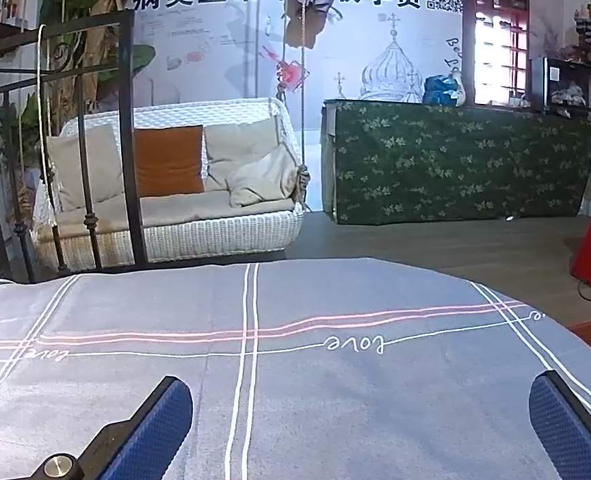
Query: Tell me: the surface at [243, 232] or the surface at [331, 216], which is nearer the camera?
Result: surface at [243, 232]
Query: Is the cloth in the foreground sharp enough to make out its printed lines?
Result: Yes, clearly
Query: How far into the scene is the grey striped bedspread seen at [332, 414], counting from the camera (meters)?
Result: 0.33
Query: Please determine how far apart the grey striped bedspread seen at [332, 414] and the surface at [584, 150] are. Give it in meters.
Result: 2.98
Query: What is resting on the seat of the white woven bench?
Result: Several cushions are resting on the white woven bench.
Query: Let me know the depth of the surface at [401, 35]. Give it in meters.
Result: 2.52
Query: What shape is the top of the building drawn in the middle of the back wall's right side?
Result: It is a rounded, onion-like dome that rises to a point with a cross.
